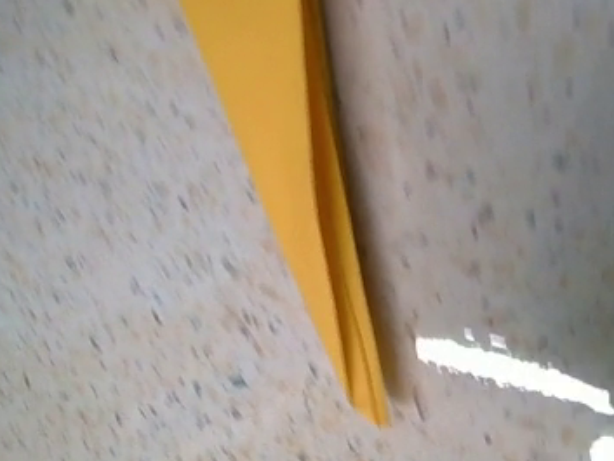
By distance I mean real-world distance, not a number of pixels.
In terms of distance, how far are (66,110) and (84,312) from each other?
0.200 feet

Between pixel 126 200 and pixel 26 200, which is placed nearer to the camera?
pixel 126 200

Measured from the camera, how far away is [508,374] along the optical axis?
4.49 inches

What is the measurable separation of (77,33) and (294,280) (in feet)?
0.318

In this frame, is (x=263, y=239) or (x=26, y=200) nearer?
(x=263, y=239)

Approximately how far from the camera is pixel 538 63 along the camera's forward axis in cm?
10.2

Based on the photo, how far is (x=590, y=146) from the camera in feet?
0.322

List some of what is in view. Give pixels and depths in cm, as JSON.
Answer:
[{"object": "plane", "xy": [263, 66], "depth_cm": 14.0}]

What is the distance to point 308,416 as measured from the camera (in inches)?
5.98

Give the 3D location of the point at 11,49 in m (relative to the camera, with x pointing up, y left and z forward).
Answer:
(0.055, 0.090, 0.220)

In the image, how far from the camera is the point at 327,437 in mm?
148

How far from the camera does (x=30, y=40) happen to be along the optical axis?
0.210 m

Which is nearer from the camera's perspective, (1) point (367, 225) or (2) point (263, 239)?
(1) point (367, 225)

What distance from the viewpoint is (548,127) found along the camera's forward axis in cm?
10.2

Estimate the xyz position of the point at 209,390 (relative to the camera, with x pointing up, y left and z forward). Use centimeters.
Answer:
(-4.1, 2.5, 17.7)

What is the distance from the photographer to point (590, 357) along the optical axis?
103mm

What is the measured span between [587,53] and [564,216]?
2.4 cm

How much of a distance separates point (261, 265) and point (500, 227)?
0.061m
